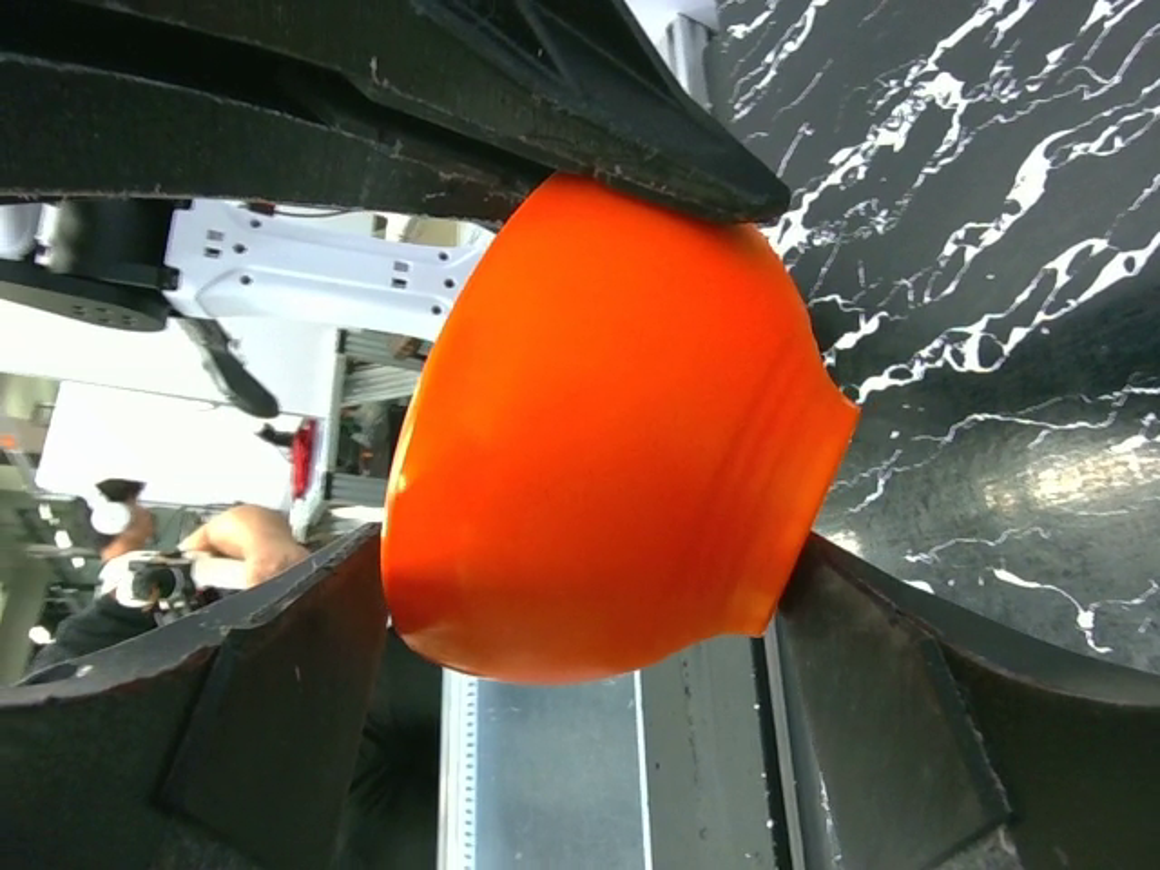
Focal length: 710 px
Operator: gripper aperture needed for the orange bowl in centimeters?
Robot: 6.6
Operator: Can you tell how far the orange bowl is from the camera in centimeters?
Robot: 10.1
